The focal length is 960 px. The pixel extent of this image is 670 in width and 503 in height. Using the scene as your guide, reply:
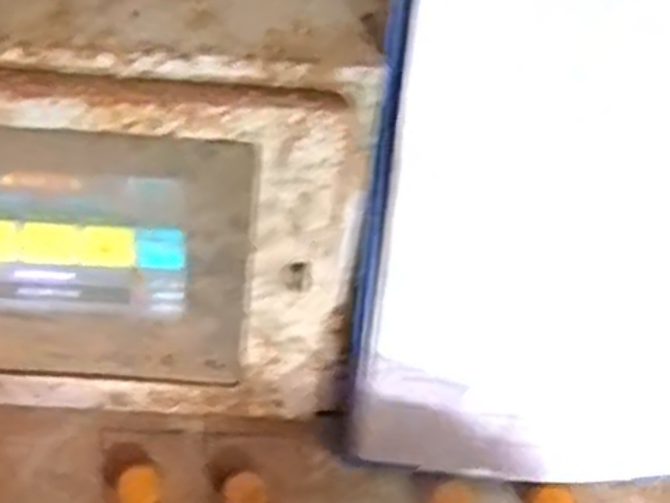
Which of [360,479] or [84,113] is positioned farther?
[360,479]

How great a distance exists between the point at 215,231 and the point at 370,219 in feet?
0.268

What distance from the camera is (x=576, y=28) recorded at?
464 mm

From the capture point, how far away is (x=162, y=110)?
1.484ft

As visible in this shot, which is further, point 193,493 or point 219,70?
point 193,493

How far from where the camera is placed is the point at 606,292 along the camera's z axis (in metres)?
0.521

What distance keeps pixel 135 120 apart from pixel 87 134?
0.027m

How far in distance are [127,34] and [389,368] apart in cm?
22.6

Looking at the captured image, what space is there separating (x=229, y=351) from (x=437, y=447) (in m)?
0.131

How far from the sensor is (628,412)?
21.48 inches

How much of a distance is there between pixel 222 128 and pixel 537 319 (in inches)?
7.85

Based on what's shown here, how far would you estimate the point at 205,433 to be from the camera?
562 millimetres

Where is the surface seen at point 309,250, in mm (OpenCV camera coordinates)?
(-13, 0, 493)

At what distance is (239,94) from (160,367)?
0.548ft

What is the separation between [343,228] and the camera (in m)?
0.492

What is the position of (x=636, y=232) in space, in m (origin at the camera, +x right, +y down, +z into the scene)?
(0.157, -0.010, 0.512)

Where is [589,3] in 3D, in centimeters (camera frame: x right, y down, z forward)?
(11.7, -11.5, 45.8)

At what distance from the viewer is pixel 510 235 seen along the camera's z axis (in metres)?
0.511

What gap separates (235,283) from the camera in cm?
51.3

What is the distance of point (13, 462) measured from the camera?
0.545 m

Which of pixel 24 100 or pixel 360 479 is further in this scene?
pixel 360 479
